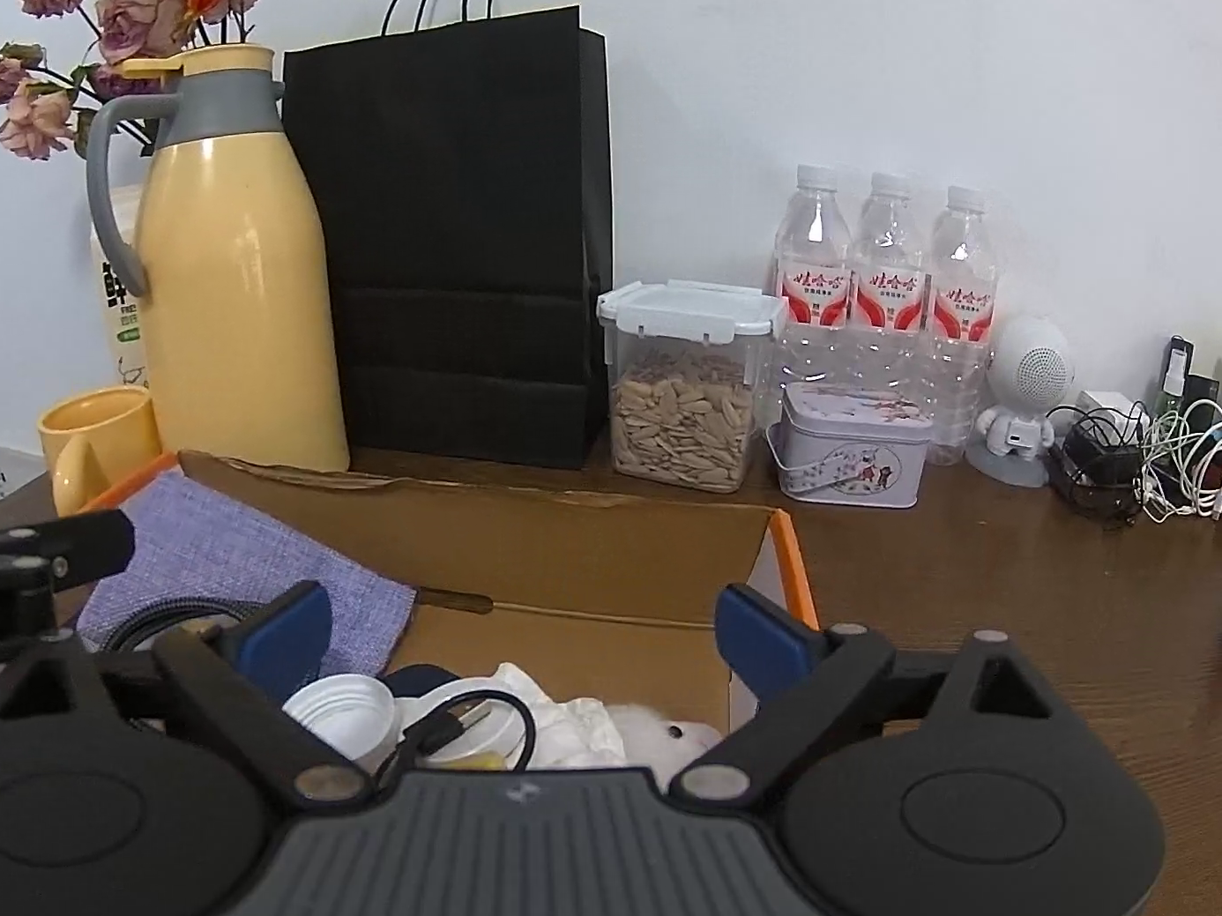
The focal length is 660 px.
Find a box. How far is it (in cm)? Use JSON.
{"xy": [689, 350], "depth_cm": 41.3}
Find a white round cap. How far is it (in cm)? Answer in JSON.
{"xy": [963, 198], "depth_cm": 40.6}
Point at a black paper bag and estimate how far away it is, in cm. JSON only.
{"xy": [453, 151], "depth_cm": 43.3}
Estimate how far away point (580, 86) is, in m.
0.380
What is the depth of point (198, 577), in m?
0.264
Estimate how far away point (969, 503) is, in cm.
41.0
